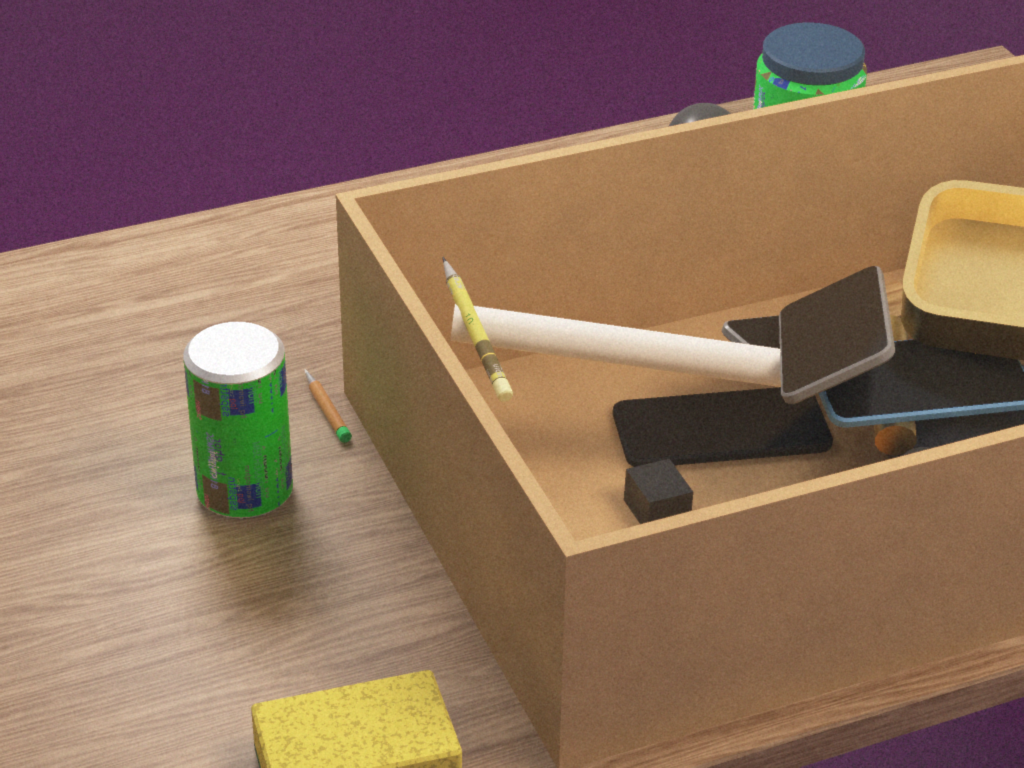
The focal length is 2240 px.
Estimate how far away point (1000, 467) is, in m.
1.326
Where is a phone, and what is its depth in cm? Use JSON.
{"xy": [719, 427], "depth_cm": 157.9}
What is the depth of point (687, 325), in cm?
169.2
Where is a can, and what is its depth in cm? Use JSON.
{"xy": [239, 419], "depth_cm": 145.6}
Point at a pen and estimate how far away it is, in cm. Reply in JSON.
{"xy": [328, 408], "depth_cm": 159.6}
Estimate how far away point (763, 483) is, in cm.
154.3
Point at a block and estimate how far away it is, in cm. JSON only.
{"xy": [656, 491], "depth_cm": 149.1}
